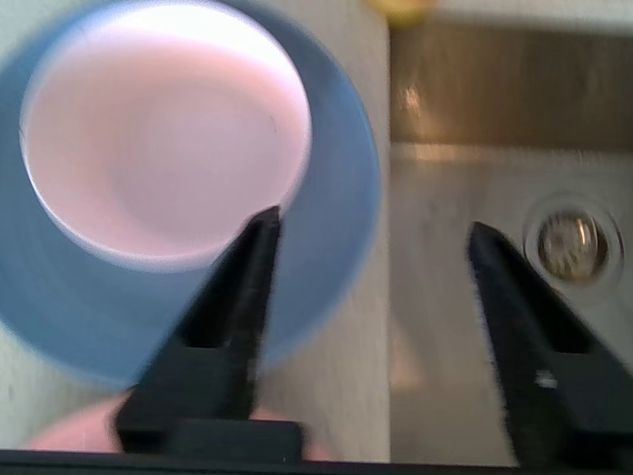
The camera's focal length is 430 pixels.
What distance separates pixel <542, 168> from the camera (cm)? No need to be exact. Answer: Maybe 49 cm.
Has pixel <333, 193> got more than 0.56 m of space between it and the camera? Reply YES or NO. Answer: NO
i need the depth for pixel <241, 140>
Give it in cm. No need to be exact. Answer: 22 cm or so.
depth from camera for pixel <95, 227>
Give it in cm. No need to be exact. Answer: About 18 cm.
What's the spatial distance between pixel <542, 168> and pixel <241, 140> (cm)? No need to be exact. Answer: ~40 cm
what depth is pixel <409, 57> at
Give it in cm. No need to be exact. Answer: Estimated at 32 cm.
